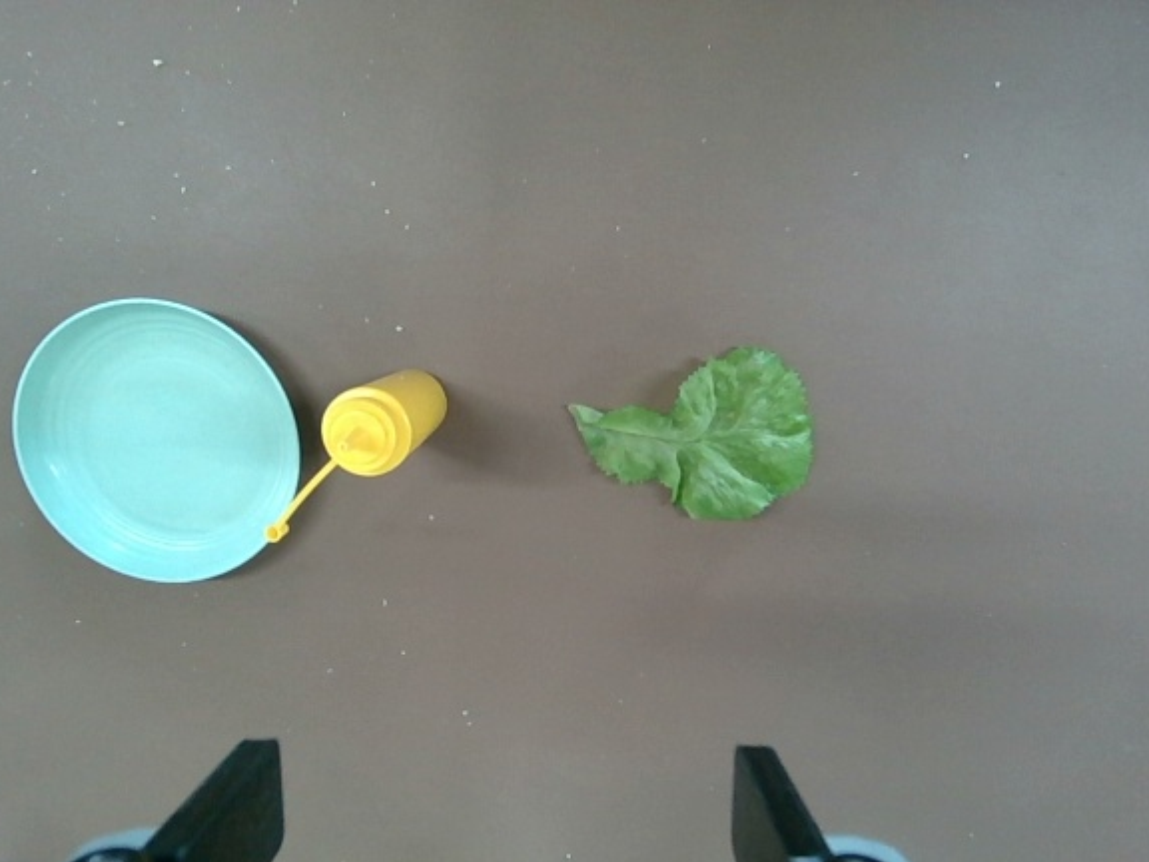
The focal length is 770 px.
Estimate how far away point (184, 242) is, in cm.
52.1
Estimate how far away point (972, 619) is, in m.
0.574
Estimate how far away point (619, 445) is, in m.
0.542
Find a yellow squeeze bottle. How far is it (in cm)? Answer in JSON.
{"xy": [382, 420], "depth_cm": 39.6}
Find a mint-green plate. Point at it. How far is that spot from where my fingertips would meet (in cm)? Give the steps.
Where the fingertips would meet: pixel (514, 763), depth ≈ 16.4 cm
Mint-green plate: pixel (154, 433), depth ≈ 54.6 cm
Forward = object depth − fingertip depth = 54.6 − 16.4 = 38.2 cm
Right of the fingertips ≈ -28.2 cm
Down from the fingertips ≈ -9.4 cm
Total distance = √(forward² + right² + down²) = √(38.2² + (-28.2)² + (-9.4)²) = 48.4 cm
